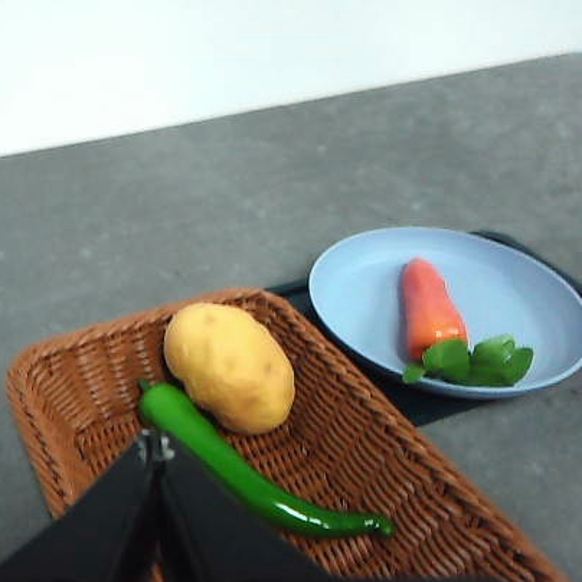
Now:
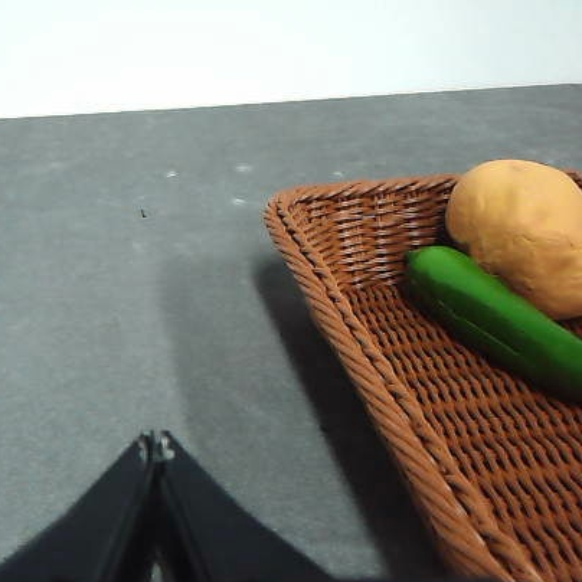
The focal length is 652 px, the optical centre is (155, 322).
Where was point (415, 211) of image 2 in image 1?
[142, 343]
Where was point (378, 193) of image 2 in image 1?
[107, 337]
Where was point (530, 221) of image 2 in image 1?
[222, 370]
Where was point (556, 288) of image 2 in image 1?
[249, 419]
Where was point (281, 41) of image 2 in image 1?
[15, 94]
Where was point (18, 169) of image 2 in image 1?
out of view
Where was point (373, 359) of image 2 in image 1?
hidden
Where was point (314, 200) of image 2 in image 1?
[53, 356]
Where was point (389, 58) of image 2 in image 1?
[122, 99]
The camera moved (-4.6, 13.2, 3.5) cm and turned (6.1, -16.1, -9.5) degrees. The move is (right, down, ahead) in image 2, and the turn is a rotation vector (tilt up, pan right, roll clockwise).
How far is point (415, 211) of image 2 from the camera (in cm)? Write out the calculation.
In image 1: (142, 343)
Lens distortion: small
Without the rotation = (142, 343) rotated by (-6.1, 16.1, 9.5) degrees = (320, 428)
Parallax in y = 428 - 211 = 217 px
Pixels from centre = 428 - 322 = 106 px
Depth = (focal length · move down - pixels from centre · move ahead) / parallax = (652 · 13.2 - 106 · 3.5) / 217 = (8606.4 - 371) / 217 = 8235.4 / 217 = 38.0 cm
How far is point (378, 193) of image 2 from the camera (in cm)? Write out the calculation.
In image 1: (107, 337)
Lens distortion: small
Without the rotation = (107, 337) rotated by (-6.1, 16.1, 9.5) degrees = (284, 415)
Parallax in y = 415 - 193 = 222 px
Pixels from centre = 415 - 322 = 93 px
Depth = (focal length · move down - pixels from centre · move ahead) / parallax = (652 · 13.2 - 93 · 3.5) / 222 = (8606.4 - 325.5) / 222 = 8280.9 / 222 = 37.3 cm
